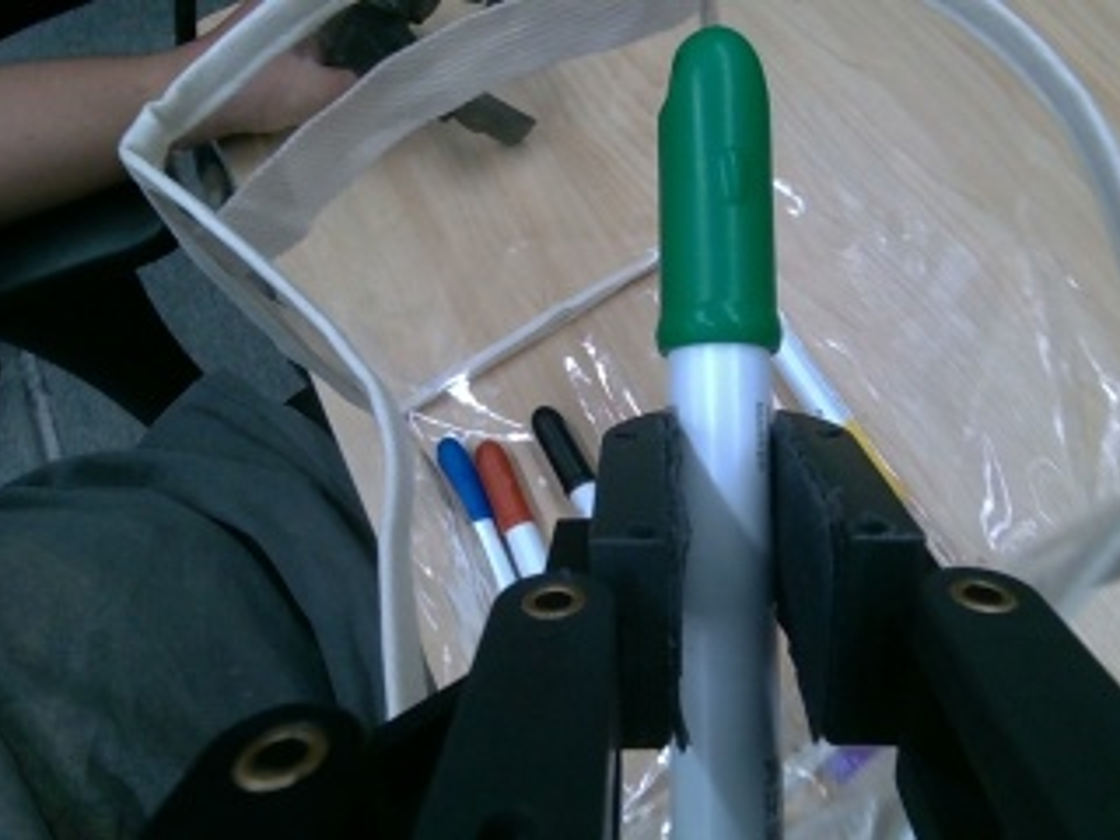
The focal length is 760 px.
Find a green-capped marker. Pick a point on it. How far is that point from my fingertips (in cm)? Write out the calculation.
Where the fingertips would meet: pixel (716, 478), depth ≈ 11.2 cm
Green-capped marker: pixel (719, 246), depth ≈ 10.7 cm
Forward = object depth - fingertip depth = 10.7 - 11.2 = -0.5 cm
Right of the fingertips ≈ 0.0 cm
Down from the fingertips ≈ -3.3 cm
Total distance = √(forward² + right² + down²) = √((-0.5)² + 0.0² + (-3.3)²) = 3.3 cm
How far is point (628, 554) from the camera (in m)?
0.075
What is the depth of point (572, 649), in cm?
6.4
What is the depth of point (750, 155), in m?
0.112
